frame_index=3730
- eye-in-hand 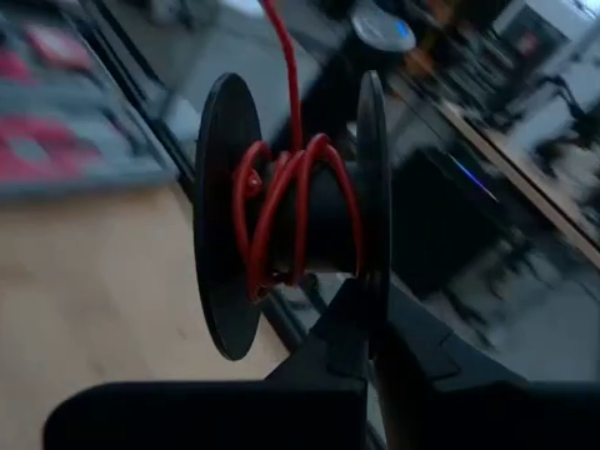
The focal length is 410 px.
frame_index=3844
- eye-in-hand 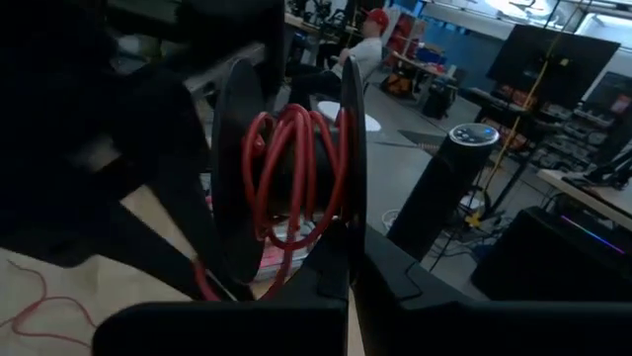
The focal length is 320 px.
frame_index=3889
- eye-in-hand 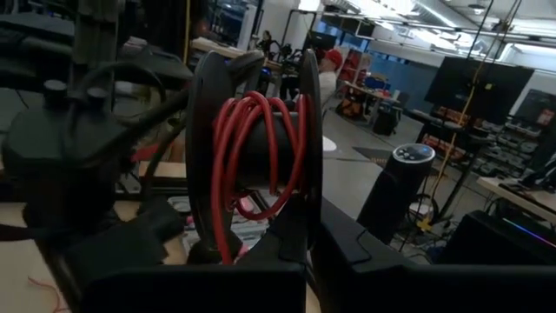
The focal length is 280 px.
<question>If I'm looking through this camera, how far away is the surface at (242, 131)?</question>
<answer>~10.7 cm</answer>
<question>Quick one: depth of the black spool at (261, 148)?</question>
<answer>~10.9 cm</answer>
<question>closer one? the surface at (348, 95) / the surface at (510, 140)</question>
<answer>the surface at (510, 140)</answer>
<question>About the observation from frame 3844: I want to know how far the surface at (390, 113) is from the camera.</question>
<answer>~502.7 cm</answer>
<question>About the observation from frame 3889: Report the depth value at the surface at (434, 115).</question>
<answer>~254.9 cm</answer>
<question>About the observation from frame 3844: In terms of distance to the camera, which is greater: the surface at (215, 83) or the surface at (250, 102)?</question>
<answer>the surface at (215, 83)</answer>
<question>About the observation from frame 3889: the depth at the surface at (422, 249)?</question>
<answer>~219.0 cm</answer>
